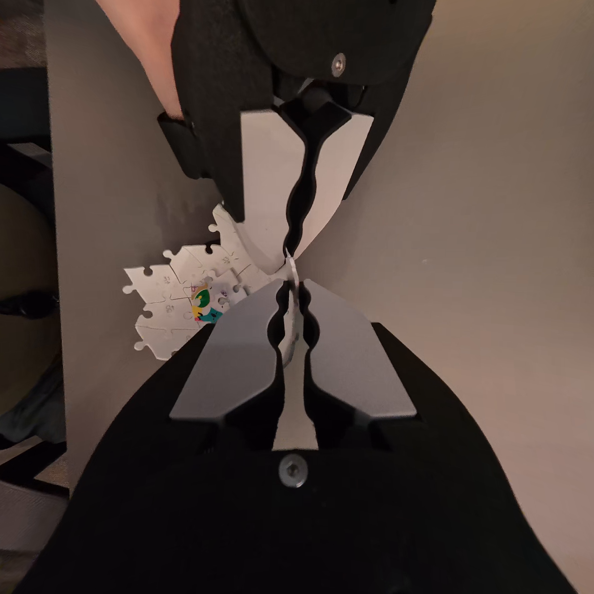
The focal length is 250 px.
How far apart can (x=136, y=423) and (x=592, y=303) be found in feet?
0.85

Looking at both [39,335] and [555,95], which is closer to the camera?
[555,95]

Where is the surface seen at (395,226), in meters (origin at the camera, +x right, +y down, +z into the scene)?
(0.071, -0.051, 0.180)

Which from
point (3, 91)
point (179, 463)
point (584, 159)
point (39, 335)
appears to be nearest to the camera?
point (179, 463)

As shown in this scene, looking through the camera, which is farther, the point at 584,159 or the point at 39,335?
the point at 39,335

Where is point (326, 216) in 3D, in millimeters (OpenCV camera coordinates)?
(16, -44, 136)

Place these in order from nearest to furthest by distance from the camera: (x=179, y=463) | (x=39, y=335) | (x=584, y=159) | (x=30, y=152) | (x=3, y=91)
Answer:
(x=179, y=463) → (x=584, y=159) → (x=39, y=335) → (x=3, y=91) → (x=30, y=152)

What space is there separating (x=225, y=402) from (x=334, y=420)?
3.0 centimetres

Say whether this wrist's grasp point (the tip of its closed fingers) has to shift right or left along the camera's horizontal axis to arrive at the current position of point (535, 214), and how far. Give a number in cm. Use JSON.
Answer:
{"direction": "right", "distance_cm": 16.3}

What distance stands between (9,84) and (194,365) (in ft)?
1.77

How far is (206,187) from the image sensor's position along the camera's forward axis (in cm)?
19.5

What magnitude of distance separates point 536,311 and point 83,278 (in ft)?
1.12

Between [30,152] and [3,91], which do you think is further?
[30,152]

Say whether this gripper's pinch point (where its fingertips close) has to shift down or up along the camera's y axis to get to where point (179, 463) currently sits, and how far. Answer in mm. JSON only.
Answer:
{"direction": "down", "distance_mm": 44}

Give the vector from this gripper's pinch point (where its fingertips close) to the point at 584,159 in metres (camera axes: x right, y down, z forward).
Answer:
(0.193, -0.084, 0.021)

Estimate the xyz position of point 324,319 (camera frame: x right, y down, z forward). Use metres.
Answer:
(0.011, 0.009, 0.098)

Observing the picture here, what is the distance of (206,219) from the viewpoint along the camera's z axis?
195 mm

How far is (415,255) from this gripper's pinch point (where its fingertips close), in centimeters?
9.5

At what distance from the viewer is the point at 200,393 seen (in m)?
0.07

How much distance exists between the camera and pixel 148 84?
0.20 metres

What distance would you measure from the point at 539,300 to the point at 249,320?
198mm

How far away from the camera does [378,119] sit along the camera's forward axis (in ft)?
0.36

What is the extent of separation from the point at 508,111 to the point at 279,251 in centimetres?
19.0

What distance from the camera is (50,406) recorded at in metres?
0.34

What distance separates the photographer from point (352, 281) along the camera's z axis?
7.22 inches

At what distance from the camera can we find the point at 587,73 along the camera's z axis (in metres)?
0.17

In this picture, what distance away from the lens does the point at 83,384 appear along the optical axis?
206 mm
